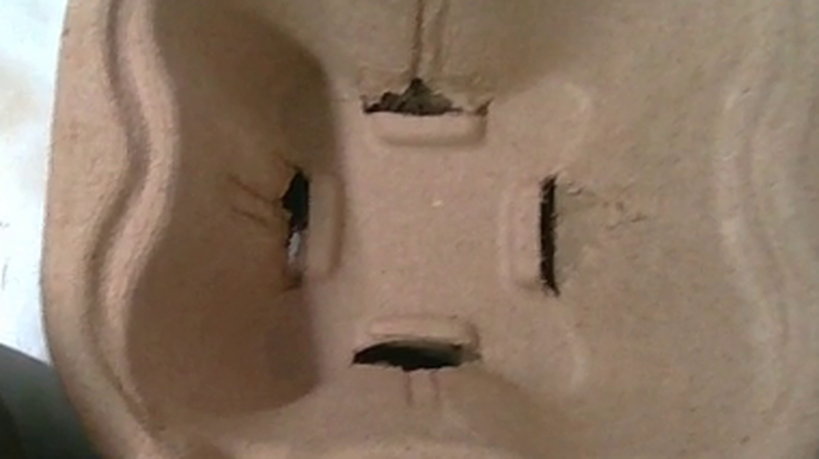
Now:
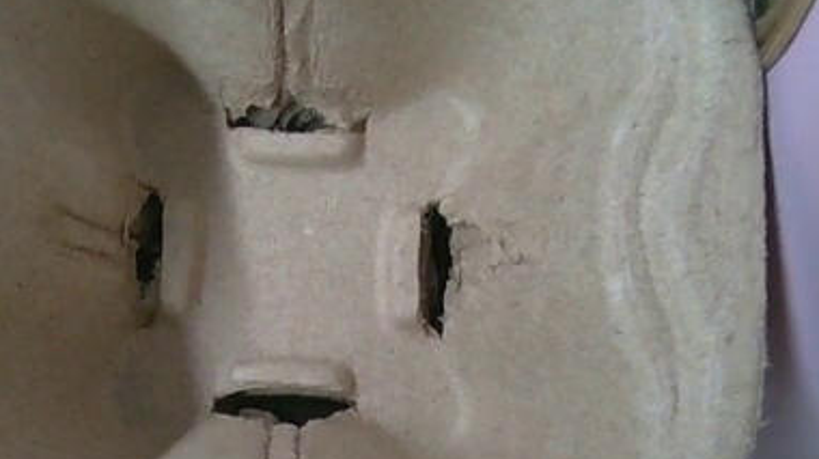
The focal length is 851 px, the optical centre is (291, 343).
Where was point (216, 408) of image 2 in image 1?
[356, 359]
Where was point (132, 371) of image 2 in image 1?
[282, 326]
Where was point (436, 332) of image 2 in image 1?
[554, 292]
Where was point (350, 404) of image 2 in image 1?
[476, 356]
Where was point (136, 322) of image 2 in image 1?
[285, 283]
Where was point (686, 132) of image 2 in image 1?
[792, 95]
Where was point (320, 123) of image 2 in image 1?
[448, 107]
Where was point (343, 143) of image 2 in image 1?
[469, 124]
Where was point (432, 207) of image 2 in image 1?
[549, 180]
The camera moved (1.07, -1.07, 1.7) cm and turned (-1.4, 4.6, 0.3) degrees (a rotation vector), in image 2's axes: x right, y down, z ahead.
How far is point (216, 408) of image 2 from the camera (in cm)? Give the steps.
Same point in image 1: (356, 359)
Lens distortion: small
Corrected for the turn = (356, 359) rotated by (1.4, -4.6, -0.3) degrees = (288, 338)
Shift in x = 288 - 216 = 72 px
Pixels from centre = 288 - 291 = -3 px
Depth = (focal length * move right - pixels from centre * move ahead) / shift = (851 * 1.07 - (-3) * 1.7) / 72 = (910.57 - (-5.1)) / 72 = 915.67 / 72 = 12.7 cm
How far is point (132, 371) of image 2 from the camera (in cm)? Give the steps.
Same point in image 1: (282, 326)
Lens distortion: small
Corrected for the turn = (282, 326) rotated by (1.4, -4.6, -0.3) degrees = (213, 305)
Shift in x = 213 - 132 = 81 px
Pixels from centre = 213 - 291 = -78 px
Depth = (focal length * move right - pixels from centre * move ahead) / shift = (851 * 1.07 - (-78) * 1.7) / 81 = (910.57 - (-132.6)) / 81 = 1043.17 / 81 = 12.9 cm
